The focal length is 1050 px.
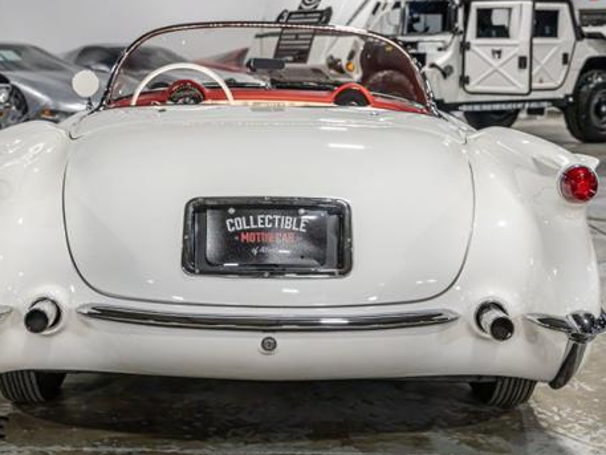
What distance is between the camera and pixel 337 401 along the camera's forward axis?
10.5 feet

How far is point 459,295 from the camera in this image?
2.58 meters

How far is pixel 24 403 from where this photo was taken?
3.10 meters

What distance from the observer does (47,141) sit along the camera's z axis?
2868mm

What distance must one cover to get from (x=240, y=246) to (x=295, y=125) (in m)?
0.44

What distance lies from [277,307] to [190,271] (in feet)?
0.75

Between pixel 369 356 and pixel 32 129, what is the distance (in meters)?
1.22

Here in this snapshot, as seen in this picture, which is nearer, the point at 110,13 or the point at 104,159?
the point at 104,159

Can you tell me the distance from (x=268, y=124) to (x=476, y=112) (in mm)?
11603

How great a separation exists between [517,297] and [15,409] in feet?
4.88

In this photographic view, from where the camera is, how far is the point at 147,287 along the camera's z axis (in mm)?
2524

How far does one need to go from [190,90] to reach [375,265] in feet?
4.95

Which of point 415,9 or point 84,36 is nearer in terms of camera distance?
point 415,9

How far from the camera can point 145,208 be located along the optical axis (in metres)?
2.59

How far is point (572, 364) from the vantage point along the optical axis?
8.77 ft

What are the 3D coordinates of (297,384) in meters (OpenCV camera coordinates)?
(-0.02, 0.50, 3.39)

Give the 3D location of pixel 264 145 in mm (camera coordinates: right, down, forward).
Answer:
(-98, -210, 2691)

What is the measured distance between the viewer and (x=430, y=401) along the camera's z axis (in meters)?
3.23

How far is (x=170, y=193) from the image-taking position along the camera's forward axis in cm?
260

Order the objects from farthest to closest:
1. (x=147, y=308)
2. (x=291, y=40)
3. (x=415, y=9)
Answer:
1. (x=415, y=9)
2. (x=291, y=40)
3. (x=147, y=308)

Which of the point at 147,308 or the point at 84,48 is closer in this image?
the point at 147,308

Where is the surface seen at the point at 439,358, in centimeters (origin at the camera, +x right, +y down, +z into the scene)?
(33, 32, 257)

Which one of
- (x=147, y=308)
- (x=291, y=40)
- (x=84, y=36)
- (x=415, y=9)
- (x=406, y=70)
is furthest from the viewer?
(x=84, y=36)
